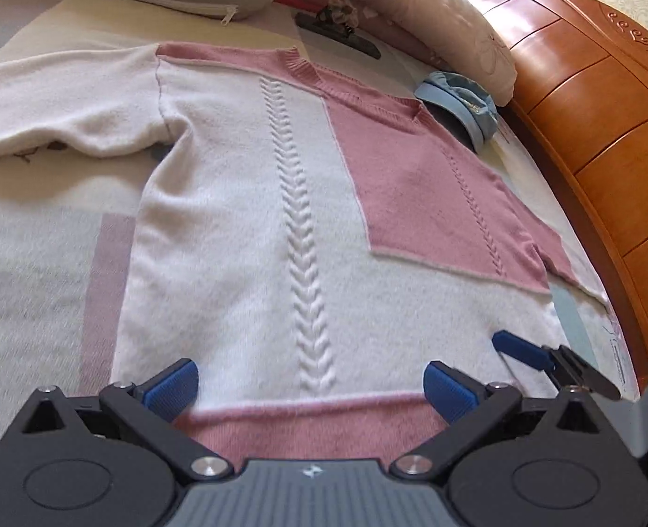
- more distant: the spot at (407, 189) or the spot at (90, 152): the spot at (407, 189)
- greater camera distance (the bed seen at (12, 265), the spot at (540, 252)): the spot at (540, 252)
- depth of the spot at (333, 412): 6 in
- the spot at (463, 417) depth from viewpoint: 3 in
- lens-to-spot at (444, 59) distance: 29 in
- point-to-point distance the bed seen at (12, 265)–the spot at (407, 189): 12 in
